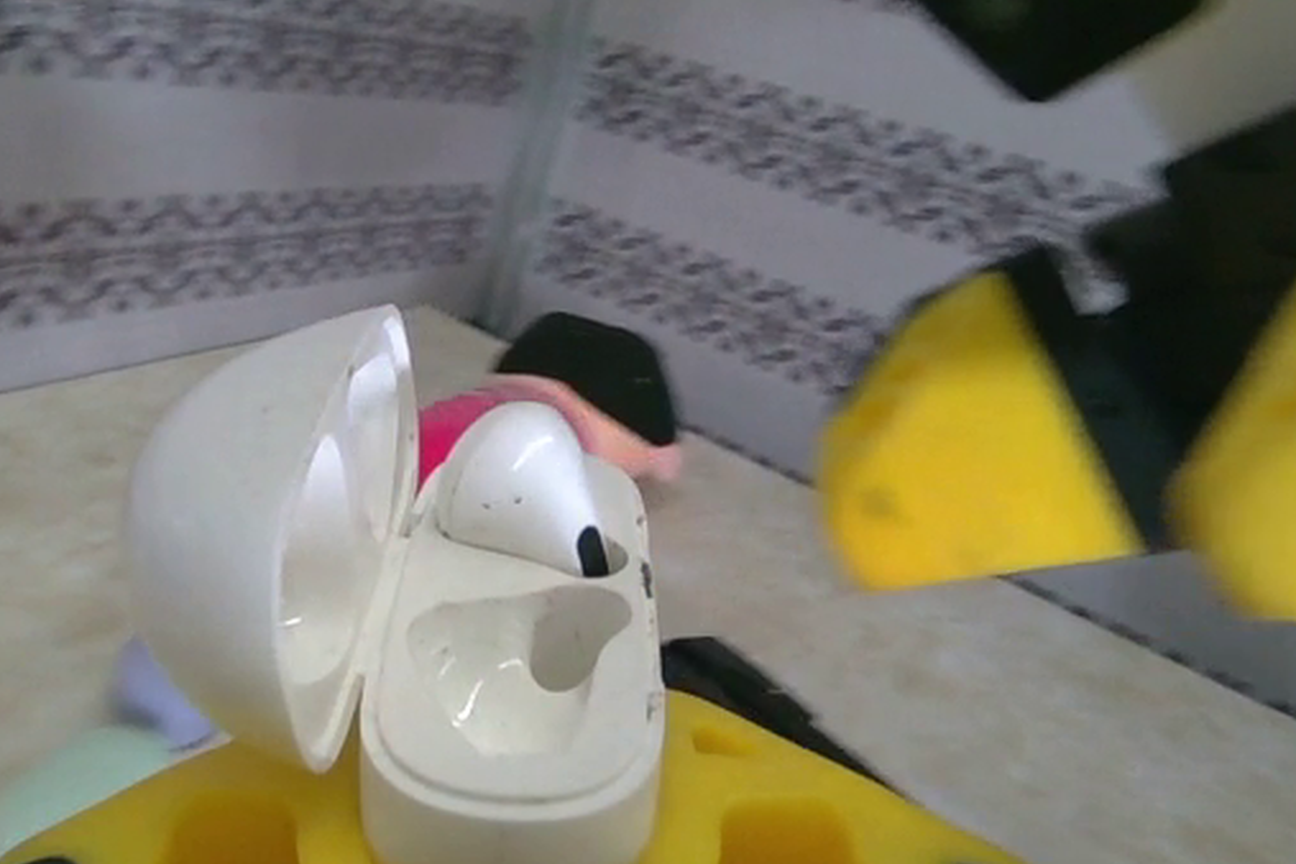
The earbud at pixel 512,489 lies at roughly 8 cm from the camera.
The range from the camera to the charging case at pixel 308,599 is 7 cm.
